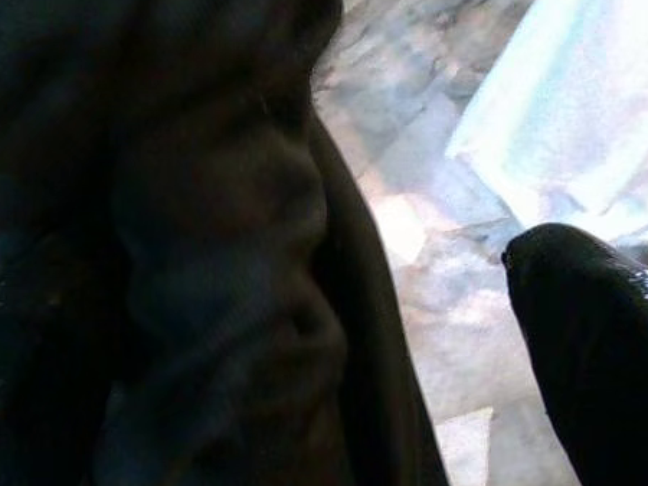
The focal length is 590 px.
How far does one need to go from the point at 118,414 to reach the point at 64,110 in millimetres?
44

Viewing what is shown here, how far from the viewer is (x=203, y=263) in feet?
0.266

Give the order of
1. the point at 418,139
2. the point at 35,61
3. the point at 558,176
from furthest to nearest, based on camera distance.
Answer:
the point at 418,139 > the point at 558,176 > the point at 35,61

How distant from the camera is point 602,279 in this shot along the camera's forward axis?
7.9cm

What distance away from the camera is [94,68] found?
0.069 m

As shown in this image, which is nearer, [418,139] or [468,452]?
[468,452]

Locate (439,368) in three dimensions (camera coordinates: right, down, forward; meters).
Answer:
(0.178, 0.193, 0.920)

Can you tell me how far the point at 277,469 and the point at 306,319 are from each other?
0.022 meters

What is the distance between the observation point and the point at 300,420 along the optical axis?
0.278 feet

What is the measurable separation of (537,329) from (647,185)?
33.62 inches

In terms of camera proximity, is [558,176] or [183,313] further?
[558,176]

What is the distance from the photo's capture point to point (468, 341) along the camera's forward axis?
952mm

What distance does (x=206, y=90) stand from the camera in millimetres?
75

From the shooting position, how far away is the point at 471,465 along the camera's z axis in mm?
848

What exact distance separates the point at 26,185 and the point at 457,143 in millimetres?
846

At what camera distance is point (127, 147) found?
76 millimetres

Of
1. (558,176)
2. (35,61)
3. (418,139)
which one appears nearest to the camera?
(35,61)

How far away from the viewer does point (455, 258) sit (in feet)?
3.411

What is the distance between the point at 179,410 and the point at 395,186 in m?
1.055

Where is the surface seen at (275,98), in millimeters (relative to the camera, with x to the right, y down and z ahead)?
(-7, -21, 82)

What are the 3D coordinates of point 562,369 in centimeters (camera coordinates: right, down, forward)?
(3.4, 1.8, 8.7)

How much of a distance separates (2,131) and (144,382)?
0.040m

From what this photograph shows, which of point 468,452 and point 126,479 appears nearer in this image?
point 126,479
